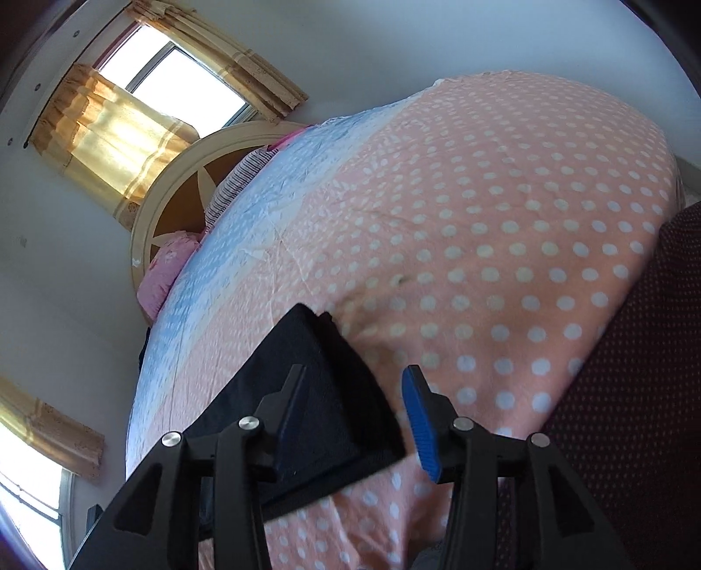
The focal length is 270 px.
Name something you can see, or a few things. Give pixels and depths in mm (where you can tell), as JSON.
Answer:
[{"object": "pants", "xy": [316, 395]}, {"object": "pink pillow", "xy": [167, 272], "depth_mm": 1315}]

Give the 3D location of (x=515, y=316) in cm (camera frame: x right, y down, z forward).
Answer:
(8.4, 0.7, 12.2)

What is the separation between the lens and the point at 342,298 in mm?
208

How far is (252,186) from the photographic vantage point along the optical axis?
111.0cm

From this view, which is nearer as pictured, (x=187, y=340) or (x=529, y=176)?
(x=529, y=176)

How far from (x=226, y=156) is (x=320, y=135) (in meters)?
1.095

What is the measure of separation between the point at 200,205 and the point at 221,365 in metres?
1.717

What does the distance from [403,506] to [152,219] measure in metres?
2.093

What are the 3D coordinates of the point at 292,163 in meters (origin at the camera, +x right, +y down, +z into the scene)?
(-0.200, -0.455, 0.784)

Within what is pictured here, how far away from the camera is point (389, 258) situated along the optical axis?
196 mm

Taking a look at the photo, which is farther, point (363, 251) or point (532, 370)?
point (363, 251)

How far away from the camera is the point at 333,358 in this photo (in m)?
0.179

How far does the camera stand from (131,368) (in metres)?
1.763

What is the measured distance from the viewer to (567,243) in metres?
0.116

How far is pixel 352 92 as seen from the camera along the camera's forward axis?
1533mm

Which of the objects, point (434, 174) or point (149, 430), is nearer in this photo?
point (434, 174)

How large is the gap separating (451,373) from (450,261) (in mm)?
70

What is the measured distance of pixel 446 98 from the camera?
0.960ft
